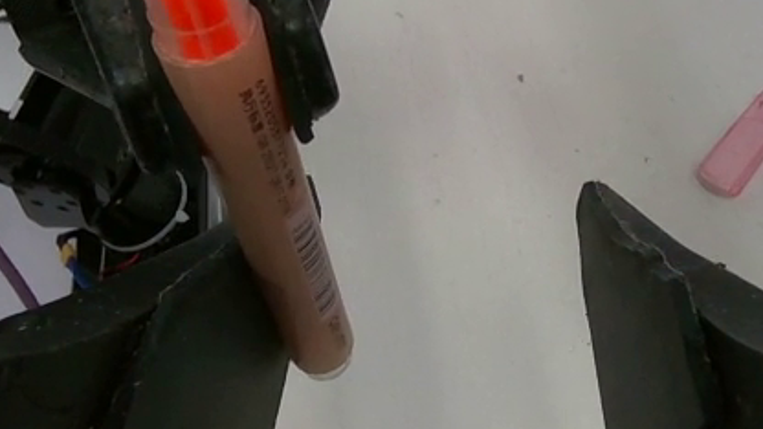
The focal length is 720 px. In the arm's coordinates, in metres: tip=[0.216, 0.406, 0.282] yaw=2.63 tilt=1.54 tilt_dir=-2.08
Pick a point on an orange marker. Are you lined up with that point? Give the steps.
Orange marker: pixel (210, 44)
Spot straight below the gripper: (447, 198)
Offset right in the image ≈ -0.001 m
Offset up in the image ≈ -0.031 m, after correcting for the viewing angle (in raw pixels, the point is above the landing spot)
Image right, in the arm's axes = (cos(yaw), sin(yaw)) = (cos(2.63), sin(2.63)) = (-0.872, 0.490)
Image up, in the arm's axes = (-sin(yaw), cos(yaw)) = (-0.490, -0.872)
Move = offset right × image right + offset up × image up = -0.001 × (-0.872, 0.490) + (-0.031) × (-0.490, -0.872) = (0.016, 0.027) m
New position = tip + move = (0.216, 0.406) + (0.016, 0.027) = (0.232, 0.433) m
Length of the move = √(0.016² + 0.027²) = 0.031 m
Lined up (within 0.02 m)? 0.031 ≥ 0.02, so no
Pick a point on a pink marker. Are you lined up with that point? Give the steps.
Pink marker: pixel (736, 158)
Spot straight below the gripper: (447, 198)
Offset right in the image ≈ 0.107 m
Offset up in the image ≈ 0.155 m
Image right, in the arm's axes = (cos(yaw), sin(yaw)) = (cos(2.63), sin(2.63)) = (-0.872, 0.490)
Image up, in the arm's axes = (-sin(yaw), cos(yaw)) = (-0.490, -0.872)
Move = offset right × image right + offset up × image up = 0.107 × (-0.872, 0.490) + 0.155 × (-0.490, -0.872) = (-0.169, -0.083) m
New position = tip + move = (0.216, 0.406) + (-0.169, -0.083) = (0.047, 0.323) m
Length of the move = √((-0.169)² + (-0.083)²) = 0.188 m
Lined up (within 0.02 m)? 0.188 ≥ 0.02, so no
